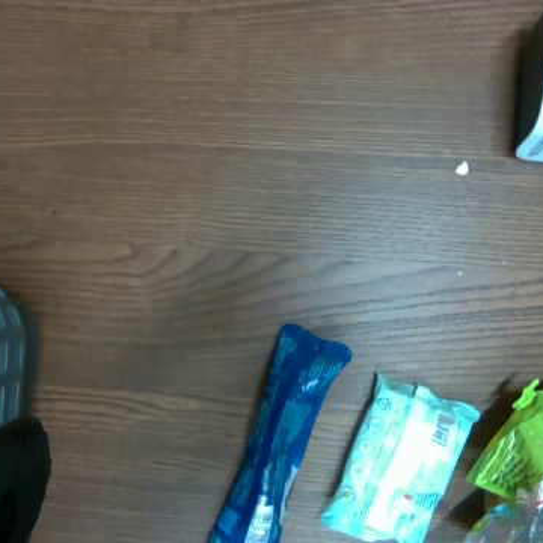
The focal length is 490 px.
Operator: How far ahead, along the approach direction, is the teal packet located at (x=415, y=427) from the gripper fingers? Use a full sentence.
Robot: Along the tool axis, the teal packet located at (x=415, y=427) sits beyond the tool tip by 8.4 inches.
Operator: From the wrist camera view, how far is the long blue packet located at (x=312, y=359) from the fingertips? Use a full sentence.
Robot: The distance separating the long blue packet located at (x=312, y=359) from the fingertips is 11.2 inches.
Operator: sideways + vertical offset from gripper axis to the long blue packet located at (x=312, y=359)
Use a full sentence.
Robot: Aligning the claw with the long blue packet located at (x=312, y=359) in the tool frame takes 0.4 inches to the right and 6.1 inches down.
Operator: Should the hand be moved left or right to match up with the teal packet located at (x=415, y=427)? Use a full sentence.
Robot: The side of the gripper that the teal packet located at (x=415, y=427) is on is the right.
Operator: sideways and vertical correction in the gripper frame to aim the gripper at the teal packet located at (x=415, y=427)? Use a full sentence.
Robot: The alignment correction needed for the teal packet located at (x=415, y=427) in gripper coordinates is 3.5 inches to the right and 7.8 inches down.
